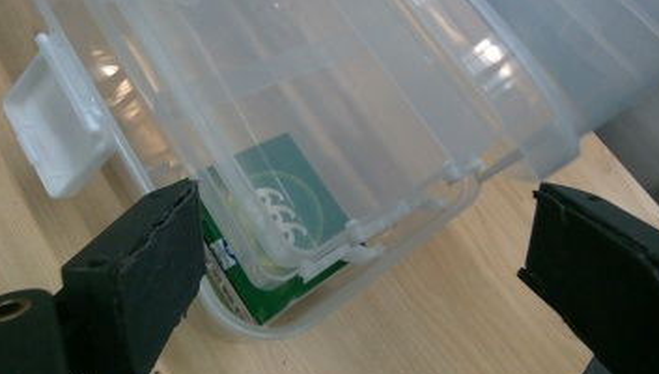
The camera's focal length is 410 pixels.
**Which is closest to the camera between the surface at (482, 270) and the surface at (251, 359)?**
The surface at (251, 359)

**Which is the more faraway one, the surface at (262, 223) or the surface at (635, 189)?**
The surface at (635, 189)

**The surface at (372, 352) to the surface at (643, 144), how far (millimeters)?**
1791 millimeters

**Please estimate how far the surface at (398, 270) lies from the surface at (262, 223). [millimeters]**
156 millimeters

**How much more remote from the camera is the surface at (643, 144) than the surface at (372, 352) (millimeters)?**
1293 millimeters

